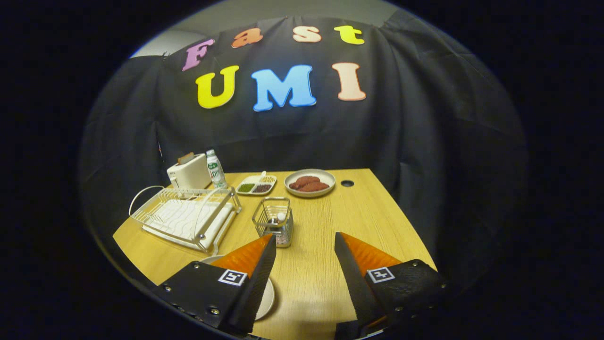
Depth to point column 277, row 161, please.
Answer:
~0.86 m
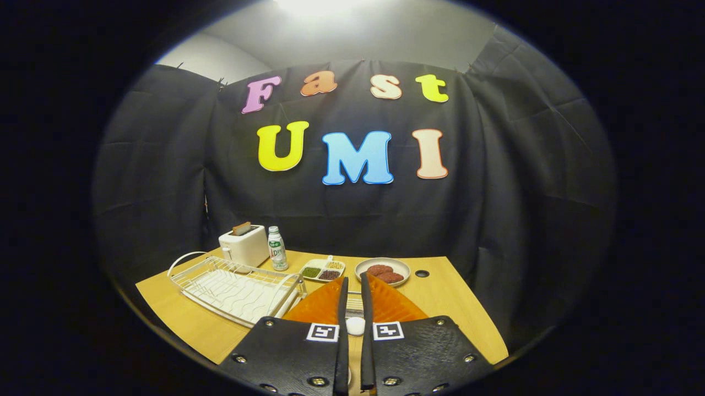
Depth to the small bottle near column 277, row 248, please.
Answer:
~0.59 m
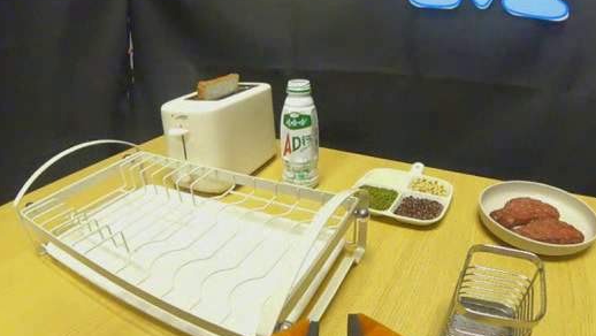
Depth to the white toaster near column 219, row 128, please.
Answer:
~0.56 m
